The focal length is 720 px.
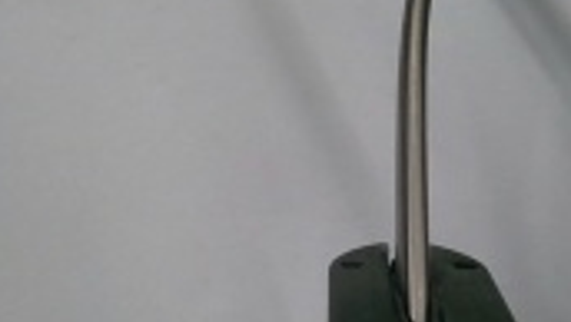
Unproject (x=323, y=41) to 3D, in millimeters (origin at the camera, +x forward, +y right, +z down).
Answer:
(194, 10, -31)

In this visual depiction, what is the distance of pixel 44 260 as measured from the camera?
0.576 feet

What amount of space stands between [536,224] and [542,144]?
0.02 metres

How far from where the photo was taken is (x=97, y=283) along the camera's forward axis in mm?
171

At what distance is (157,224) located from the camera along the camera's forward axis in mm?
176

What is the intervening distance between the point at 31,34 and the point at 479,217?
0.13 meters

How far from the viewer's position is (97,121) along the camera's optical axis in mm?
193

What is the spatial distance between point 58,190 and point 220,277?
4.9cm

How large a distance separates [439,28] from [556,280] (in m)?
0.07

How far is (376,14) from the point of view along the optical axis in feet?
0.64

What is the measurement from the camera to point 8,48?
0.21 metres

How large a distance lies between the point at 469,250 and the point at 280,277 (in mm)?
44

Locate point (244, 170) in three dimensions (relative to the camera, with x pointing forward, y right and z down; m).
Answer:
(0.180, -0.010, 0.003)

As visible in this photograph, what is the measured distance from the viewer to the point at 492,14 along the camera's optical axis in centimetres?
19.0

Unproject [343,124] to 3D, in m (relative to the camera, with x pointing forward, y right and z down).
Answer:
(0.182, 0.015, -0.009)

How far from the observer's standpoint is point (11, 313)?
17.0 cm

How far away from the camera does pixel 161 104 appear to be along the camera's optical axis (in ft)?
0.63

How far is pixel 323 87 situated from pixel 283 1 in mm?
30
